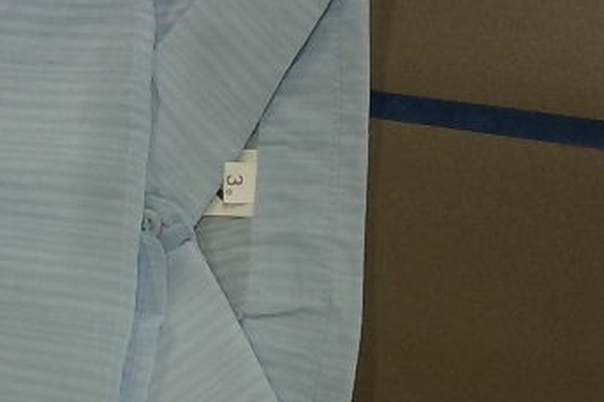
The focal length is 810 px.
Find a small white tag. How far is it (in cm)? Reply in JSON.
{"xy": [238, 175], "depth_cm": 30.1}
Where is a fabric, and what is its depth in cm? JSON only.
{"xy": [4, 383], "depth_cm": 31.2}
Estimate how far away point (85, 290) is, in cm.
30.8
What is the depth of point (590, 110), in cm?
28.2
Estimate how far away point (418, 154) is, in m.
0.291
